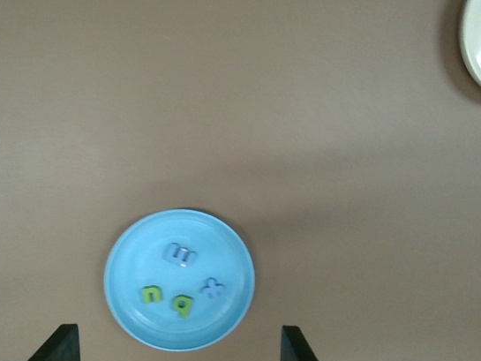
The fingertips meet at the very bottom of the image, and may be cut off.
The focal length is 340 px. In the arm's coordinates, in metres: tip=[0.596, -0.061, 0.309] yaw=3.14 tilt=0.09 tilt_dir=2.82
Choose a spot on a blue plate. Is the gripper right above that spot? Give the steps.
Blue plate: at (179, 280)
Spot straight below the gripper: (174, 235)
Gap right in the image ≈ 0.005 m
Gap up in the image ≈ -0.065 m
Image right, in the arm's axes = (cos(yaw), sin(yaw)) = (cos(3.14), sin(3.14)) = (-1.000, 0.002)
Image up, in the arm's axes = (-sin(yaw), cos(yaw)) = (-0.002, -1.000)
Move = gap right × image right + gap up × image up = 0.005 × (-1.000, 0.002) + (-0.065) × (-0.002, -1.000) = (-0.005, 0.065) m
New position = tip + move = (0.596, -0.061) + (-0.005, 0.065) = (0.591, 0.004) m
Distance to move = √((-0.005)² + 0.065²) = 0.065 m
Lined up (within 0.02 m)? 0.065 ≥ 0.02, so no
